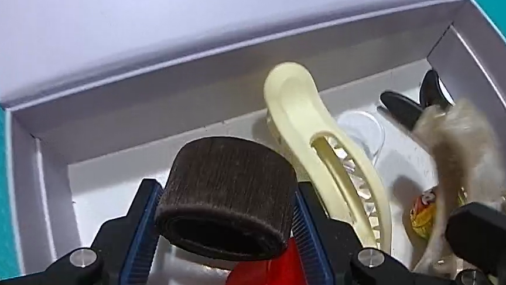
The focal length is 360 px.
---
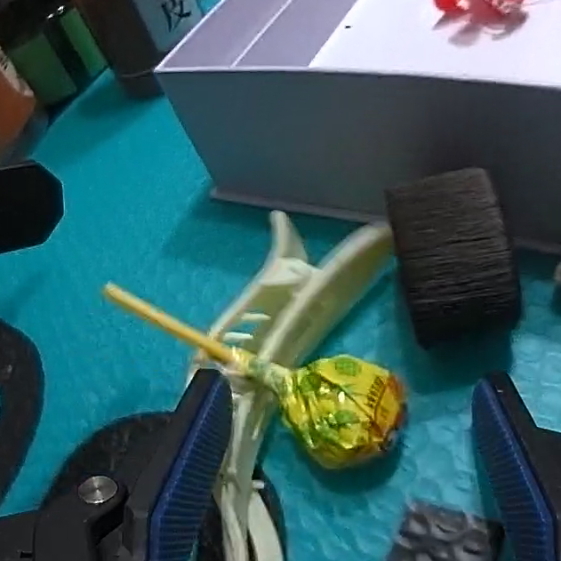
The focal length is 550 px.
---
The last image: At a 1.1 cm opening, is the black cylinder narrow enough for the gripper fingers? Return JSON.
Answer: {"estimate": false}
